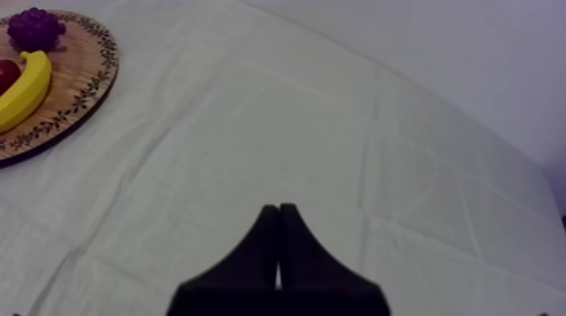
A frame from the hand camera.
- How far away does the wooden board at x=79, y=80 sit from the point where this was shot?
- 14.0 inches.
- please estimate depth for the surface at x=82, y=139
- 12.2 inches.
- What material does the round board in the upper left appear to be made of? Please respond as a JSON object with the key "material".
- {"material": "wood"}
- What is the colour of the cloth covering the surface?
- White
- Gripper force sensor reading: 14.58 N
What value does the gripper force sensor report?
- 14.58 N
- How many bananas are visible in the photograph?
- One banana
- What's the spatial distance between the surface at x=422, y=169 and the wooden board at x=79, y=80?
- 19.0 inches.
